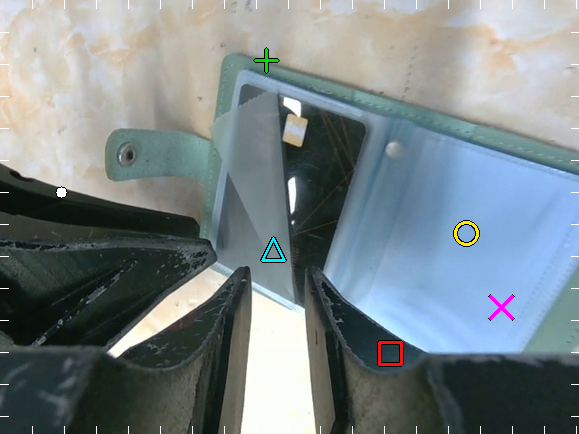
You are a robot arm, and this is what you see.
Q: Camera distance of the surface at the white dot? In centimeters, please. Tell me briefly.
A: The depth is 16.6 cm.
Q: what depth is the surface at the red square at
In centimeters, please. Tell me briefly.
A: About 7.1 cm from the camera.
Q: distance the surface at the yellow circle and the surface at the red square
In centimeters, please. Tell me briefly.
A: I get 8.7 cm.
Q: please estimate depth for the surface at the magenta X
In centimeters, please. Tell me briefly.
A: That's 14.4 cm.
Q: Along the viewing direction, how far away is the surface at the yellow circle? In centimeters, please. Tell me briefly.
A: Estimated at 14.2 cm.
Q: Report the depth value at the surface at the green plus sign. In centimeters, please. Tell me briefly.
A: The depth is 15.8 cm.
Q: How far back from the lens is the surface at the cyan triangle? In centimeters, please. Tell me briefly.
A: The surface at the cyan triangle sits about 17.9 cm away.
